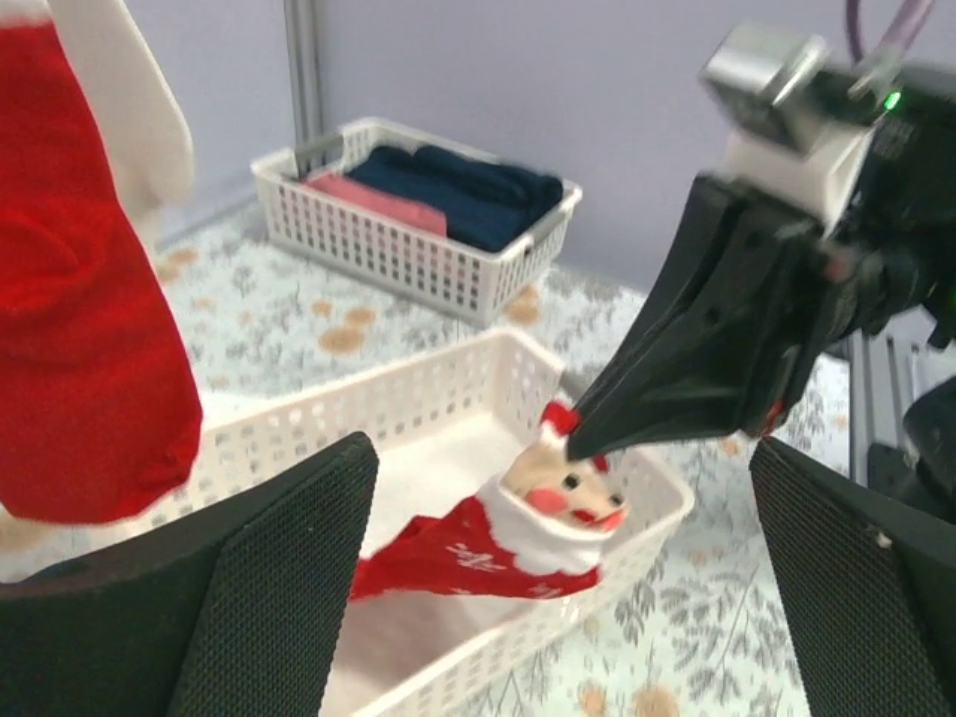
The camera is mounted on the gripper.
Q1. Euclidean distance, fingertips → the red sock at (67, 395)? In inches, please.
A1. About 7.9 inches.

